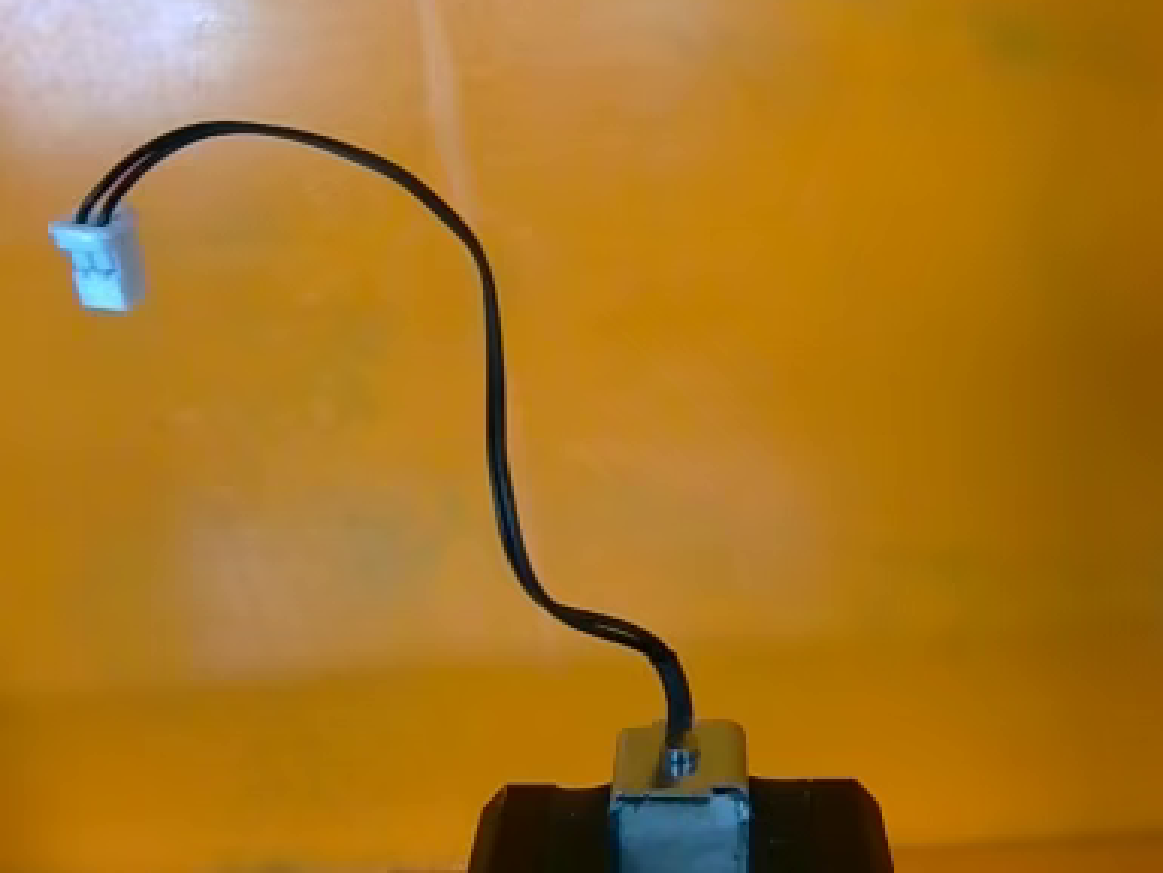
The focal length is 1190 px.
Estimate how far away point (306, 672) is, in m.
0.247
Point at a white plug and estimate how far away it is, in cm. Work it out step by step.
Position in the image: (107, 270)
Edges: (92, 224), (108, 310)
Apparent size = √((108 − 92)² + (310 − 224)²) = 87 px
Real size ≈ 1.7 cm
Depth = focal length × real size / apparent size = 1190 × 1.7 / 87 = 23.3 cm
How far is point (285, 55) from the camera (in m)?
0.206
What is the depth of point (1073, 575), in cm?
22.9
